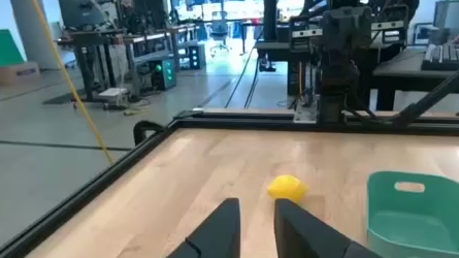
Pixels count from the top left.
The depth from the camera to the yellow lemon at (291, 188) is 45.4 cm.
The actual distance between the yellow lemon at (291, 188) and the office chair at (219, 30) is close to 480.1 cm.
